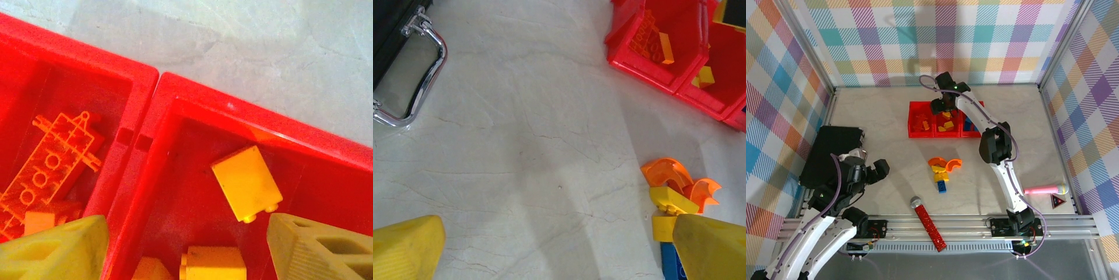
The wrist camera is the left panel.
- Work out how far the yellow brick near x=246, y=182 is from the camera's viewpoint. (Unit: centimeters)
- Approx. 14.4cm
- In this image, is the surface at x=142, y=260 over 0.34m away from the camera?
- No
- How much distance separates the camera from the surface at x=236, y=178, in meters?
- Approx. 0.145m
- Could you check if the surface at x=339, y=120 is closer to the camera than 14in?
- Yes
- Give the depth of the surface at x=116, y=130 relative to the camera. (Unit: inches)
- Approx. 7.1in
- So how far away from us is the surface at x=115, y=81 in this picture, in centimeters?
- Approx. 12.3cm
